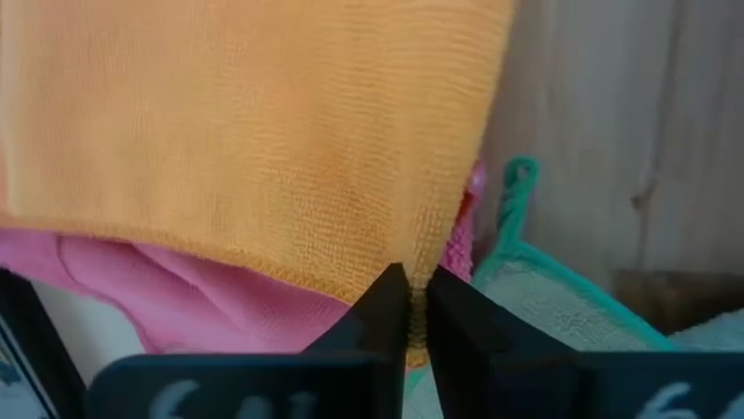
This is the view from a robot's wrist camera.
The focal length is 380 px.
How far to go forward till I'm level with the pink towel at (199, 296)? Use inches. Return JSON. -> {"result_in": 1.7}
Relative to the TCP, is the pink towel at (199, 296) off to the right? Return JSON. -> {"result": false}
